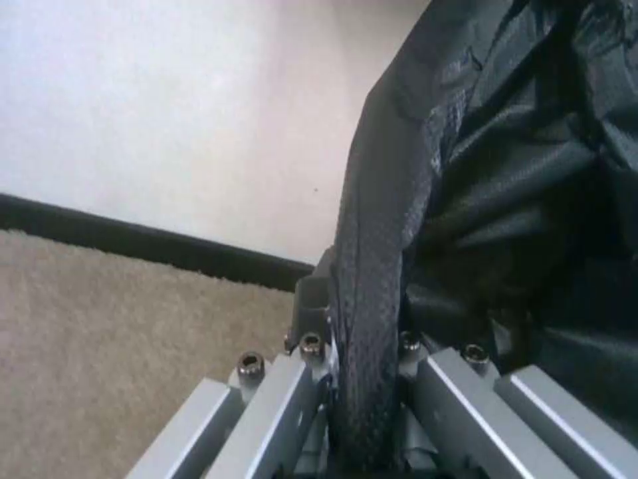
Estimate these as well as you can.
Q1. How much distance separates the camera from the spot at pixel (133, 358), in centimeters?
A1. 44.7 cm

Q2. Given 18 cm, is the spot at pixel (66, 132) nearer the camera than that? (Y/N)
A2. N

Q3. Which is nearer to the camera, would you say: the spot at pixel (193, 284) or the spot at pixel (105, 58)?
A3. the spot at pixel (105, 58)

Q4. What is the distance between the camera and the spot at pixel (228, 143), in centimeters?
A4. 43.8 cm

